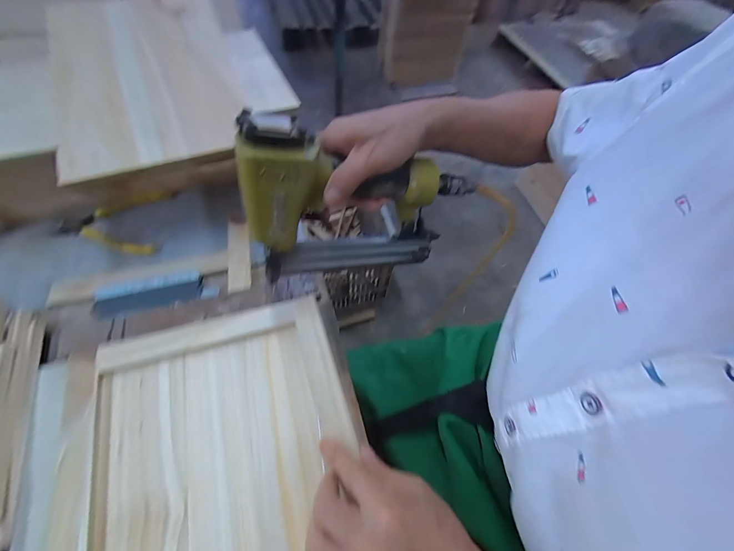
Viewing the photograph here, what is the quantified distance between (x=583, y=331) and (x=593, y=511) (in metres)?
0.100

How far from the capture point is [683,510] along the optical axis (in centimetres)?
13.4

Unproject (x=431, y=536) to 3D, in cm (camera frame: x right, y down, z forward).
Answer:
(4.4, 17.7, 21.0)

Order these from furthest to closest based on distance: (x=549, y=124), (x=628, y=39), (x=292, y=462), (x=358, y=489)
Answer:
(x=628, y=39) → (x=549, y=124) → (x=292, y=462) → (x=358, y=489)

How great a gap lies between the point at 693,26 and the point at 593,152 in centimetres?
122.2

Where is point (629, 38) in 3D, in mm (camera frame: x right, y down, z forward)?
(805, -728, 951)

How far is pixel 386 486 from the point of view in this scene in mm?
234

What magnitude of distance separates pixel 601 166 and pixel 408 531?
0.295 meters

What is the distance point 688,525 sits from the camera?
130 mm

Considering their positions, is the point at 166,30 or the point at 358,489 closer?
the point at 358,489

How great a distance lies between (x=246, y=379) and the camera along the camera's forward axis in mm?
341

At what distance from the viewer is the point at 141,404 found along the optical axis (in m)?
0.315

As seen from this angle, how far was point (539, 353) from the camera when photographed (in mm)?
231

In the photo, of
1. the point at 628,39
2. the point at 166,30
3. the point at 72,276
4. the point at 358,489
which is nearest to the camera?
the point at 358,489

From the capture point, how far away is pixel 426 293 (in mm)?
1208

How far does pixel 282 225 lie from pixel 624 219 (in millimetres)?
258

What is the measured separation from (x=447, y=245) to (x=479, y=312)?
0.289 meters

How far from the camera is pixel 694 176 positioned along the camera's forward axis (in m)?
0.182

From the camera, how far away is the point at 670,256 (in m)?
0.176

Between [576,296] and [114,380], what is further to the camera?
[114,380]

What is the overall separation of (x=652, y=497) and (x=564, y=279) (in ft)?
0.438

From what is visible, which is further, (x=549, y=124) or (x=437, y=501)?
(x=549, y=124)

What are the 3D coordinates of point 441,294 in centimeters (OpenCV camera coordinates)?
(29.1, 7.3, 121.8)
